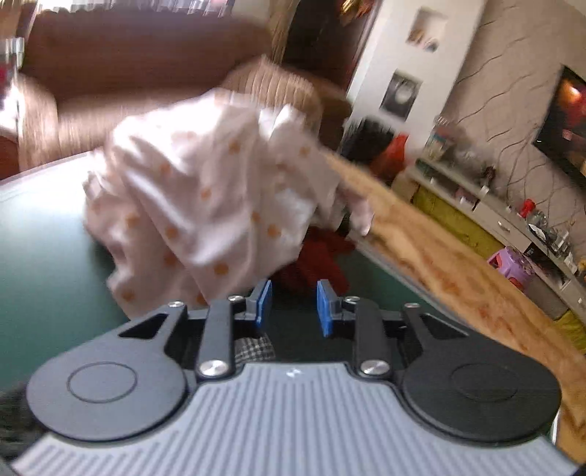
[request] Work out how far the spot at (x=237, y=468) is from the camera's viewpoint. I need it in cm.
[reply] Somewhere near 3.4 centimetres.
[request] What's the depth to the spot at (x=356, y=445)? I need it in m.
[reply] I'd estimate 0.040 metres.
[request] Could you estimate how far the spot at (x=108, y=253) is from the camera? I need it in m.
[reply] Depth: 0.236 metres.
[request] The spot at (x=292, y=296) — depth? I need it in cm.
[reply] Around 27.6 centimetres.
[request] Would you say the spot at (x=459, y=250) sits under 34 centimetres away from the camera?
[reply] no
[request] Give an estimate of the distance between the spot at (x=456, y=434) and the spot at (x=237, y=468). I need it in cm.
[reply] It comes to 4.3 centimetres.
